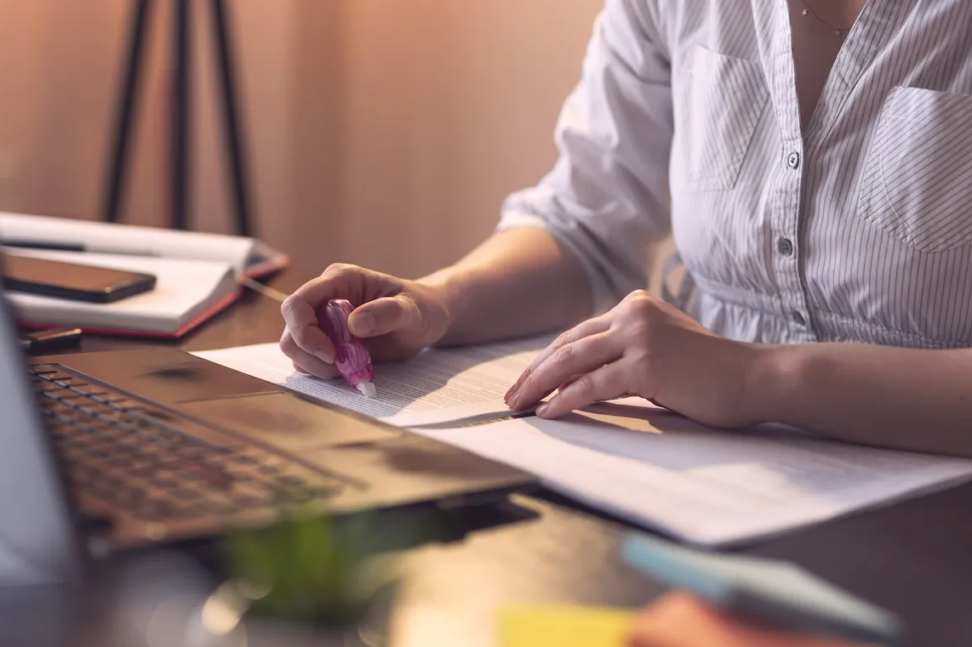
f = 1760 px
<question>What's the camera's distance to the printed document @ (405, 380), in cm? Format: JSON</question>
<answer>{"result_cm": 99.5}</answer>
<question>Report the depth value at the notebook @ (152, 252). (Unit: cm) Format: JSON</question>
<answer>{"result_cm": 137.2}</answer>
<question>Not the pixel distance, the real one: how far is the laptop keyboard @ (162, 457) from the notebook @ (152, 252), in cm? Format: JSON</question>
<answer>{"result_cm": 65.8}</answer>
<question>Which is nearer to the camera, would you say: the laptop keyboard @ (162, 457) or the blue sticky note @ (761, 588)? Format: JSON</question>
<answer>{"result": "blue sticky note"}</answer>
